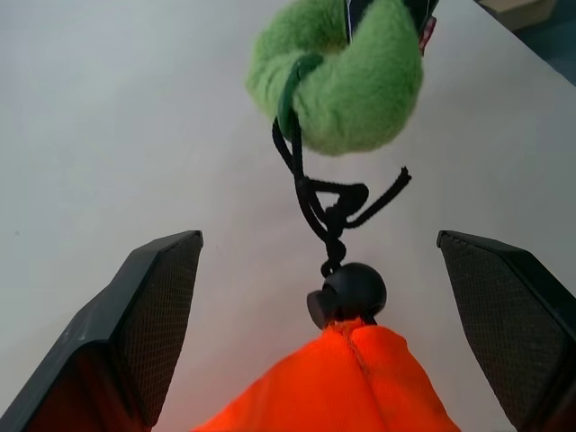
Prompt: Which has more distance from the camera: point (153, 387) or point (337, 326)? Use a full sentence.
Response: Comparing point (153, 387) and point (337, 326), the more distant object is point (337, 326).

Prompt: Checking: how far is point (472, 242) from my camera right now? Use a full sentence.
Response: Point (472, 242) lies at roughly 9 cm from the camera.

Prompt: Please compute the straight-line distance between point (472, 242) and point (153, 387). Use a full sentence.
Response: The 3D distance between point (472, 242) and point (153, 387) comes to 8 cm.

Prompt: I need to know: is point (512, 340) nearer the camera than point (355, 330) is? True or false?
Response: true

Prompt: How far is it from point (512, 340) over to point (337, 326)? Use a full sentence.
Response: The Euclidean distance from point (512, 340) to point (337, 326) measures 5 cm.

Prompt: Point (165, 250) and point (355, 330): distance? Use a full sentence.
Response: As the crow flies, point (165, 250) to point (355, 330) is 5 cm.

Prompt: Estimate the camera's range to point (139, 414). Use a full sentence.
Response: In this image, the depth of point (139, 414) is roughly 7 cm.

